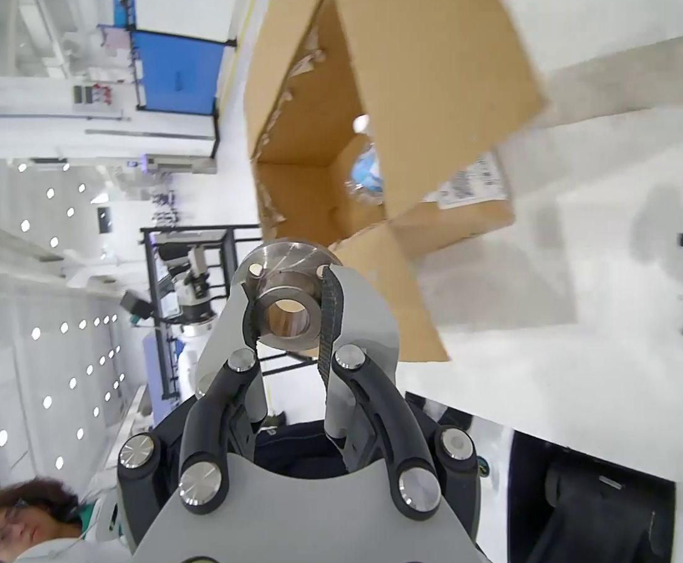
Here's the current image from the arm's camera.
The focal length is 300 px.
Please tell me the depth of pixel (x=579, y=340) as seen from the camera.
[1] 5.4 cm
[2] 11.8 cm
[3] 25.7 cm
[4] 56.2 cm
3
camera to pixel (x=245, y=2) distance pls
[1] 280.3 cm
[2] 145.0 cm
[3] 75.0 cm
1
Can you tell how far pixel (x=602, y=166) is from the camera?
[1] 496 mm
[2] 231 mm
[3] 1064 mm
2
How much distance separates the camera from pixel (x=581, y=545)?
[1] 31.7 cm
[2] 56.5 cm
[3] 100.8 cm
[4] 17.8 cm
2
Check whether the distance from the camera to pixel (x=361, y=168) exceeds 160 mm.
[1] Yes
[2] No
1
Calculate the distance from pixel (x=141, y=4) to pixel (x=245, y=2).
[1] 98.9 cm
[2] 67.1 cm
1
